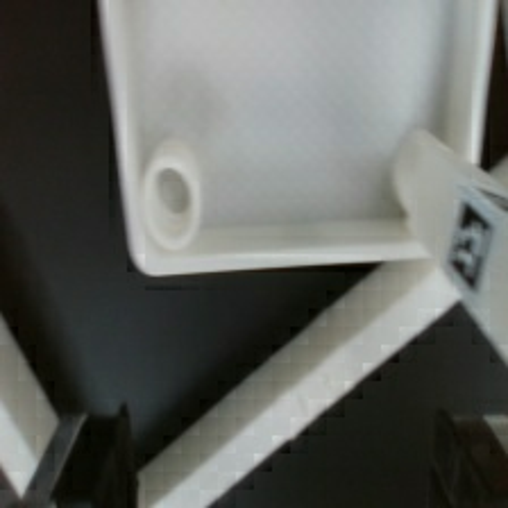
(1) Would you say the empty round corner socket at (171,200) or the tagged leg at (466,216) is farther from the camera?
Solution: the empty round corner socket
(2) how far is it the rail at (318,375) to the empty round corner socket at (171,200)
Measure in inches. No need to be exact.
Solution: about 5 in
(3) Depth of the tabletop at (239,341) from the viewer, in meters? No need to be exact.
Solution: about 0.27 m
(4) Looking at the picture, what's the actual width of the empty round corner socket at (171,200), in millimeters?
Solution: about 32 mm
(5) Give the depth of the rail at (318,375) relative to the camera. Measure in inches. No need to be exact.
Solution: about 10 in
